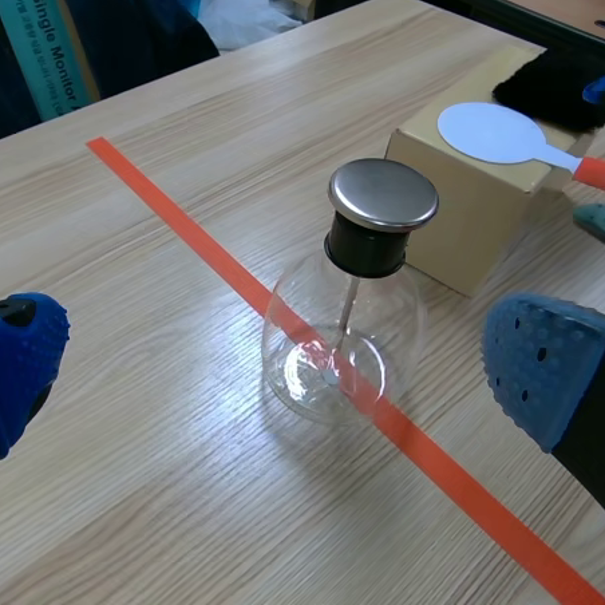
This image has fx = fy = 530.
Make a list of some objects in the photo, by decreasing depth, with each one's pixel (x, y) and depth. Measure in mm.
cardboard box: [483, 209], 341 mm
clear glass bottle: [344, 324], 277 mm

